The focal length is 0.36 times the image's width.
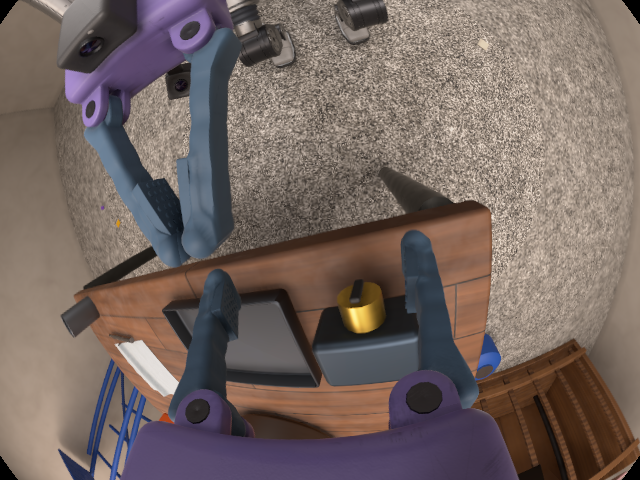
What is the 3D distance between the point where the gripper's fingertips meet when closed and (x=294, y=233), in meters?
0.97

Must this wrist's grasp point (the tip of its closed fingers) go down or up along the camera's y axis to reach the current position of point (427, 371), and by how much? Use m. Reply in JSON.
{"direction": "down", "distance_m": 0.017}

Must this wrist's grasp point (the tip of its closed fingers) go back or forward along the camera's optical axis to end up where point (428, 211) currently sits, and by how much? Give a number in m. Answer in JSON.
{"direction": "forward", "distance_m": 0.102}

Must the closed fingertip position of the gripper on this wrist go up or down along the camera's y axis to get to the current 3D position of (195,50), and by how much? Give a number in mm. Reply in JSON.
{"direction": "up", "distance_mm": 92}

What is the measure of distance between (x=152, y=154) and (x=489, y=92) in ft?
5.97

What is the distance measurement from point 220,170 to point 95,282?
985mm

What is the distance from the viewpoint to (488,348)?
958mm

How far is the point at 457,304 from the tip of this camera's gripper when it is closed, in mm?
202

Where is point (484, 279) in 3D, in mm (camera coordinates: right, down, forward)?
(188, 45, 218)

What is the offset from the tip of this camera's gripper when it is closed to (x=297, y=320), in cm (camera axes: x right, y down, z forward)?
(-2.4, 7.9, 13.5)

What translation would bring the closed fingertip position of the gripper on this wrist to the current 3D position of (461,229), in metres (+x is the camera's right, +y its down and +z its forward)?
(0.146, -0.029, 0.071)

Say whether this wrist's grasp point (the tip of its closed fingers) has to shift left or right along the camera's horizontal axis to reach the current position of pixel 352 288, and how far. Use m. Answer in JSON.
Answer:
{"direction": "right", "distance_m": 0.028}

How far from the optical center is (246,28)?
1.479ft

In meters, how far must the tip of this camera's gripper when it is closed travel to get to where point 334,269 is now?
0.11

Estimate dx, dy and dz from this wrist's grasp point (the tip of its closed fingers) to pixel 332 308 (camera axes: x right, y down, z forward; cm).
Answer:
(1.5, 4.6, 7.8)

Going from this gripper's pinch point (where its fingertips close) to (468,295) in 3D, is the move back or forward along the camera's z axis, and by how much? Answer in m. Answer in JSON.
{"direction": "forward", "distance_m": 0.093}

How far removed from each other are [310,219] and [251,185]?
32.7cm

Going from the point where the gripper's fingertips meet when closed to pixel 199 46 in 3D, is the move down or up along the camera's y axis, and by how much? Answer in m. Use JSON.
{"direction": "up", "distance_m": 0.093}

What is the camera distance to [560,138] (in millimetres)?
644

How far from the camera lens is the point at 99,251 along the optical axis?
5.122 ft
